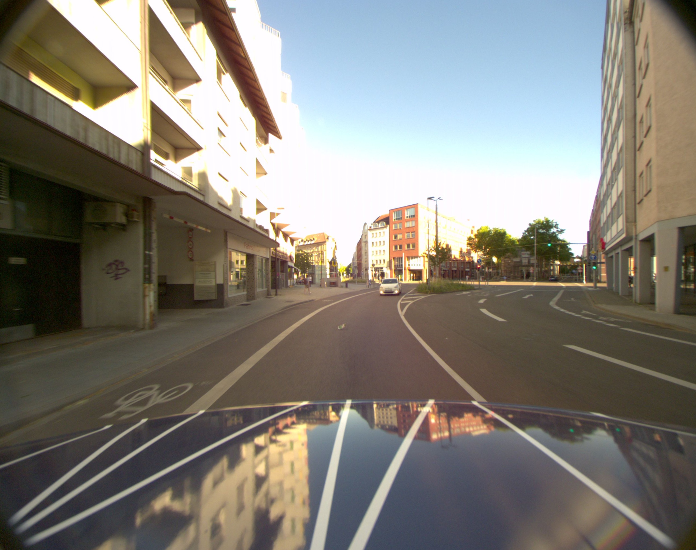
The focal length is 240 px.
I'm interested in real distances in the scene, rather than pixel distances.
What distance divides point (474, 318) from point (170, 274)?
1368cm

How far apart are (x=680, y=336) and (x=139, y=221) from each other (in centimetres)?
1593

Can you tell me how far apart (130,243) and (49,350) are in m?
2.92

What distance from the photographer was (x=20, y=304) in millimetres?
5324

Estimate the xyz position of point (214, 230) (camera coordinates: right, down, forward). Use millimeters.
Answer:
(-6167, -2175, 11170)

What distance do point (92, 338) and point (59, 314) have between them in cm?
92

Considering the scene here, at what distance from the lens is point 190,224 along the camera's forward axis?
10.2 meters

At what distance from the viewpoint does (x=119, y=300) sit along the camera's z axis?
6704 millimetres

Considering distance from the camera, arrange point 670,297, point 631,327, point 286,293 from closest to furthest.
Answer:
point 631,327, point 670,297, point 286,293

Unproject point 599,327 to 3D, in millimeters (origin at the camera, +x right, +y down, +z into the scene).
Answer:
(8548, 1685, 8348)

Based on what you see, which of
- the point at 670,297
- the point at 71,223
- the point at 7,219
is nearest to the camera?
the point at 7,219

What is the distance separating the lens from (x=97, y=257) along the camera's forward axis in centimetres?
668

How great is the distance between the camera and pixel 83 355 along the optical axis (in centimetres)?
509

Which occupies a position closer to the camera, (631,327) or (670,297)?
(631,327)

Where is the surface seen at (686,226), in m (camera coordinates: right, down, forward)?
(12.60, -1.92, 9.14)

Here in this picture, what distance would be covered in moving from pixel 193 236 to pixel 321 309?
23.5ft

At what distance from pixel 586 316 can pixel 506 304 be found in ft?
14.0

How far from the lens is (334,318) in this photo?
10.1 meters

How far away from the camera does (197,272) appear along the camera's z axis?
11.3 metres

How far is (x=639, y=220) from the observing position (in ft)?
41.0

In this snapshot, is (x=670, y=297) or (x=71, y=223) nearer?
(x=71, y=223)

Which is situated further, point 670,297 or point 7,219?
point 670,297

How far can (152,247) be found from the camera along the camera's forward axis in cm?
726
